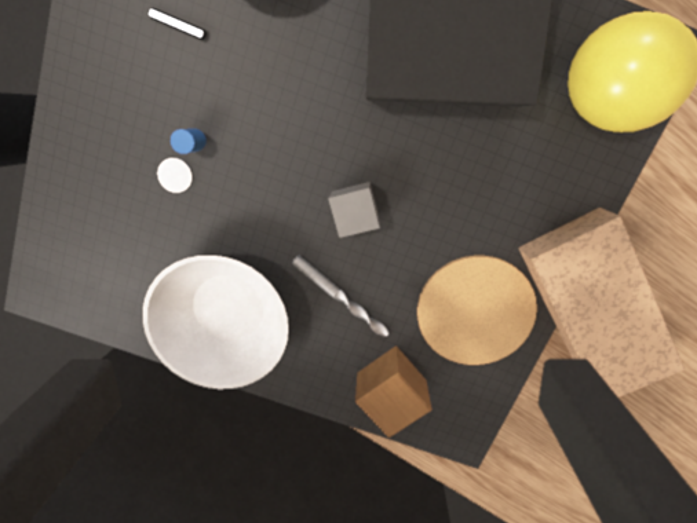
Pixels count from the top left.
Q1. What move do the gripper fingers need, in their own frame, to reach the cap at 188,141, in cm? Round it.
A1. 11 centimetres to the left, 3 centimetres up and 21 centimetres forward

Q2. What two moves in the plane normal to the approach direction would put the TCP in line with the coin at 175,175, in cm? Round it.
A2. 13 centimetres to the left and 0 centimetres up

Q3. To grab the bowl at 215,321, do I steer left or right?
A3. Left

